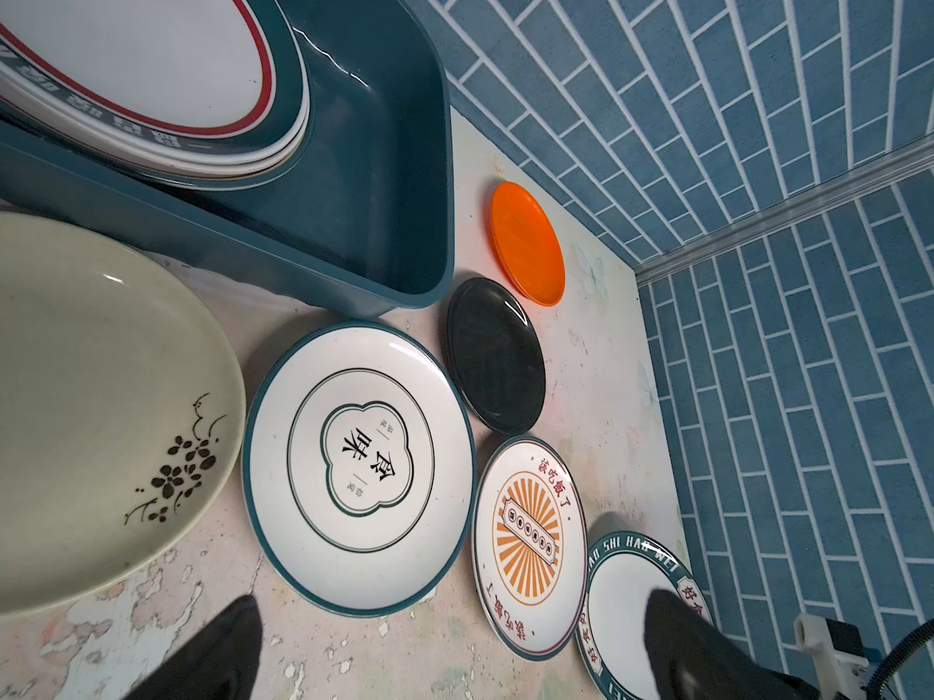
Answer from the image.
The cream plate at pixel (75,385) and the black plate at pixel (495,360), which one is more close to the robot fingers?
The cream plate.
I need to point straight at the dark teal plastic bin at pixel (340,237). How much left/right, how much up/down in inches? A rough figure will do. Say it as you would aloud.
Three inches left and two inches up.
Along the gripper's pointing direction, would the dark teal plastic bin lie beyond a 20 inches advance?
Nope.
